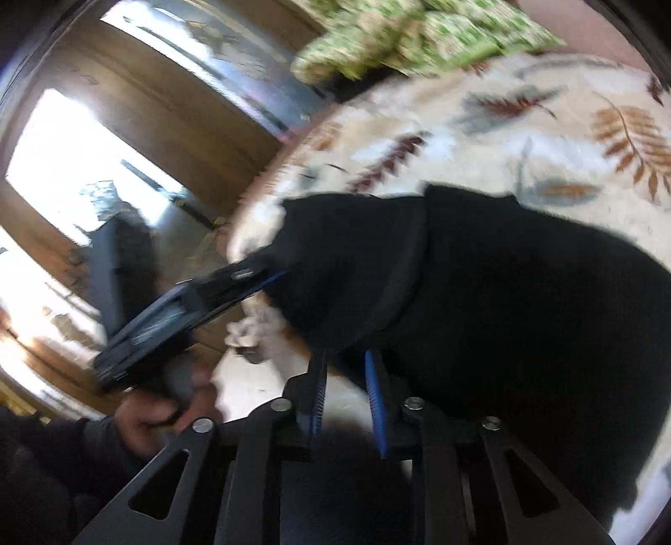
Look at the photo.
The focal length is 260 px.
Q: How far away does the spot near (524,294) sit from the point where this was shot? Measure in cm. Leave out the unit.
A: 10.3
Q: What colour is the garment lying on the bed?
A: The garment on the bed is black.
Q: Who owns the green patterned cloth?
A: The photo can't tell us who owns the green patterned cloth.
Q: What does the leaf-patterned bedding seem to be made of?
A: It seems to be made of soft fabric.
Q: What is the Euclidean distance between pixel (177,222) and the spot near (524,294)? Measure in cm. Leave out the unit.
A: 138.6
